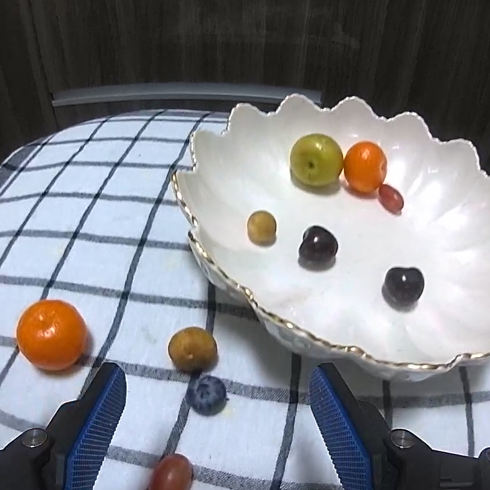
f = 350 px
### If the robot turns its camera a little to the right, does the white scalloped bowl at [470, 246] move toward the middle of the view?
yes

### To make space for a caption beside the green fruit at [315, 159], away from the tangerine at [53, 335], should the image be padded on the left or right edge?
right

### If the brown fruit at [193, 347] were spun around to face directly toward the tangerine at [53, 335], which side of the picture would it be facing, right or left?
left

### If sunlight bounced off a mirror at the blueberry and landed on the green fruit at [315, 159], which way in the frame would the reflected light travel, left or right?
right

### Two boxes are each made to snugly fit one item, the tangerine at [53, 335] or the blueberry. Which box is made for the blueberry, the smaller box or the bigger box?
the smaller box

